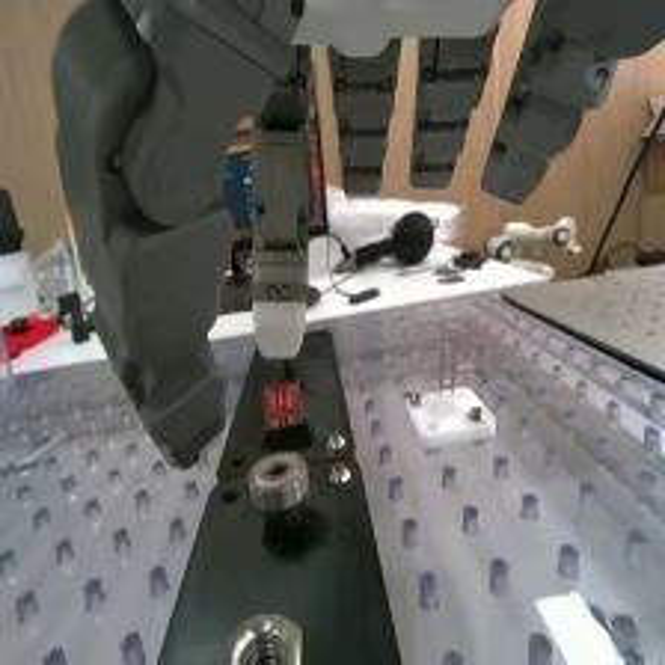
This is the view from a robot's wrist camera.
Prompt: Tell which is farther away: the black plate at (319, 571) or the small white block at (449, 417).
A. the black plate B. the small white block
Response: B. the small white block

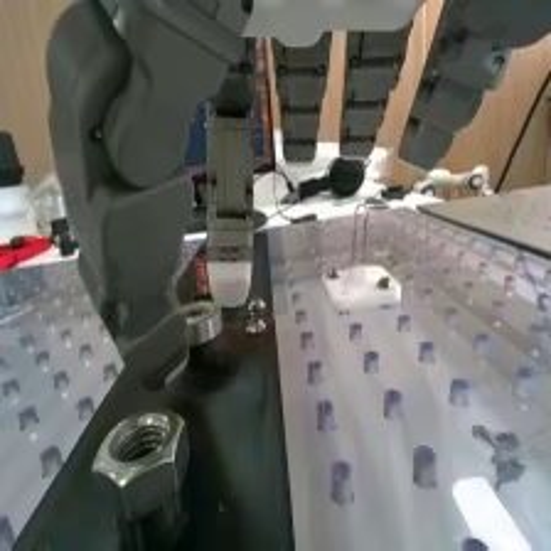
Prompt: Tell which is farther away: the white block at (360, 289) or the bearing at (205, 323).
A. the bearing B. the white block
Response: B. the white block

